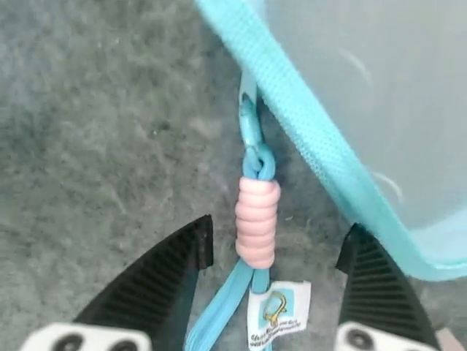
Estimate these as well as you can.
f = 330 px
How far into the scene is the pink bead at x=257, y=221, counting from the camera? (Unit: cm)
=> 12.1
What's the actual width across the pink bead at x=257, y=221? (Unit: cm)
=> 1.5
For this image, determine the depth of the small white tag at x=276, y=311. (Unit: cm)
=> 14.9
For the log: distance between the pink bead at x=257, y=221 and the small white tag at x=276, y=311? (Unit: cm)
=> 5.3
